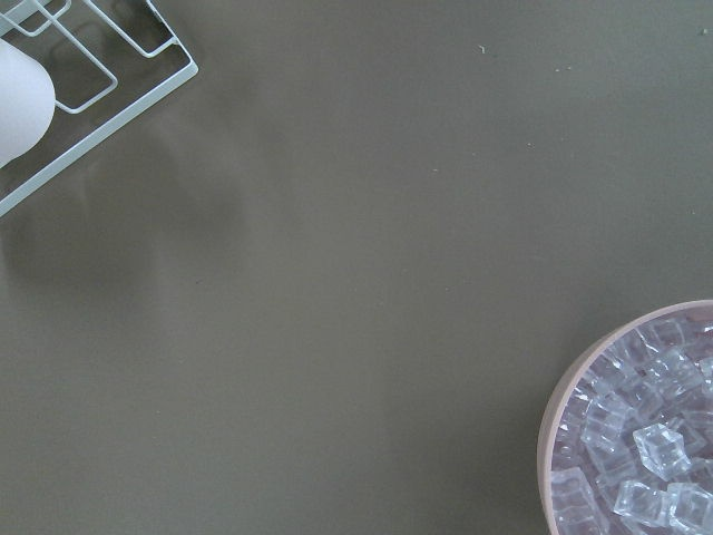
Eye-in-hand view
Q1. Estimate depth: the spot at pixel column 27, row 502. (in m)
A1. Looks like 0.374 m.

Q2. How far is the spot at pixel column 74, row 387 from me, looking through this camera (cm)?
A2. 38.3 cm from the camera.

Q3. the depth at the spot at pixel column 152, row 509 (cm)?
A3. Estimated at 37.1 cm.

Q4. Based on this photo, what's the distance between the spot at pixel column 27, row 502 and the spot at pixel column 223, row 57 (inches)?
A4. They're about 14.4 in apart.

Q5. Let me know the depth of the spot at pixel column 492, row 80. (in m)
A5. Somewhere near 0.403 m.

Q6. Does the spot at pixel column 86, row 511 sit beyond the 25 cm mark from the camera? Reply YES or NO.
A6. YES

